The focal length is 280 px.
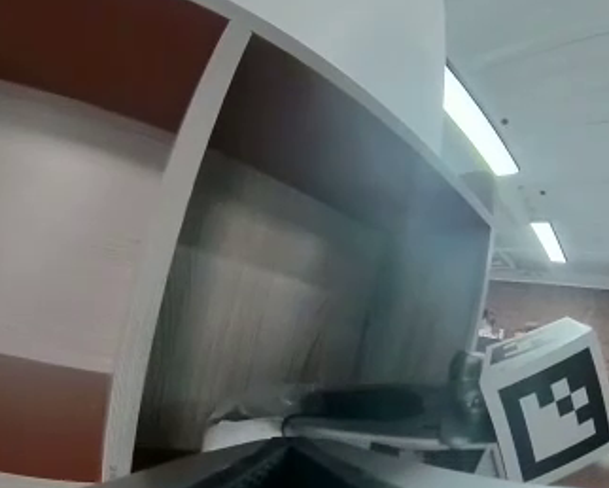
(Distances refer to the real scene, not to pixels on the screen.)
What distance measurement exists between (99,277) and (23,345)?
7.9 cm

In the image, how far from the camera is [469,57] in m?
1.584

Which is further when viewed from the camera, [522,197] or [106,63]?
[522,197]

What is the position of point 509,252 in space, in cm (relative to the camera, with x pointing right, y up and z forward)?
(312.6, -4.0, 393.3)

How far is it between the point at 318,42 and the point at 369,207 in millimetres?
214

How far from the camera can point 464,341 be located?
23.2 cm

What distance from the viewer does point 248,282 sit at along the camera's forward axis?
0.253 metres

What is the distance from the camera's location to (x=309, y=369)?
0.945 feet

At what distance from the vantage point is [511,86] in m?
1.640

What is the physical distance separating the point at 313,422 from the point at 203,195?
0.195 metres

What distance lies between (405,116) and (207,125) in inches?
14.87

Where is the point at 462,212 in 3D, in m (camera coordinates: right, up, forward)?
(0.141, 0.031, 0.245)

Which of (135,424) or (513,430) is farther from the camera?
(513,430)

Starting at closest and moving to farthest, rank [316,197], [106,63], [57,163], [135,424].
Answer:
[135,424] → [106,63] → [57,163] → [316,197]

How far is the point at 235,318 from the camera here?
9.59 inches

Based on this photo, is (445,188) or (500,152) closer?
(445,188)

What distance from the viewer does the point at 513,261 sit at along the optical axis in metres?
4.133

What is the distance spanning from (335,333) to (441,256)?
14.1 centimetres

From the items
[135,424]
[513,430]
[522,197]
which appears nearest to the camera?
[135,424]

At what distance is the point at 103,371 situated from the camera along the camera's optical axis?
176 millimetres

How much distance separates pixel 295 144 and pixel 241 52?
0.328 ft

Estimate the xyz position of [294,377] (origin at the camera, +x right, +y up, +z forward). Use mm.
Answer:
(-10, -138, 277)

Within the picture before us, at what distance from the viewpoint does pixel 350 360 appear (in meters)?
0.324
